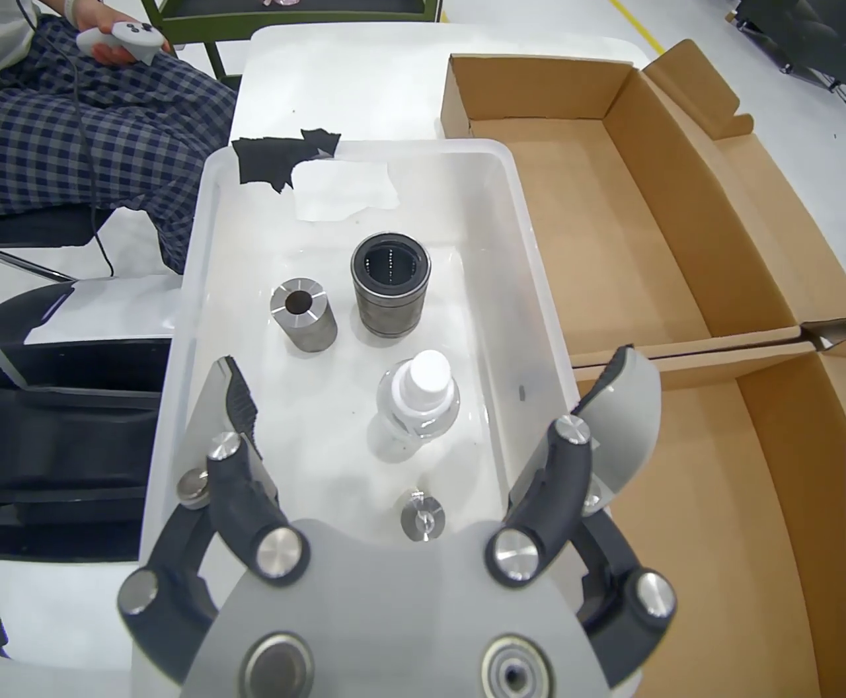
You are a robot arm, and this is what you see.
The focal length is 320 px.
> From this photo, how wide is the small stubby metal cylinder seen at (x=301, y=309)? (in millimetres)
34 millimeters
> Tell me how long the small stubby metal cylinder seen at (x=301, y=309) is, end to end. (in millimetres)
57 millimeters
> If you measured straight from the small stubby metal cylinder seen at (x=301, y=309) to the white cap seen at (x=427, y=381) with a ruler, what would you get? (in millimetres)
144 millimeters
> closer one? the white cap seen at (x=427, y=381) / the small stubby metal cylinder seen at (x=301, y=309)
the white cap
> I'd like the distance from the camera to the dark grey cylindrical bearing seen at (x=392, y=268). (in millimetres)
223 millimeters
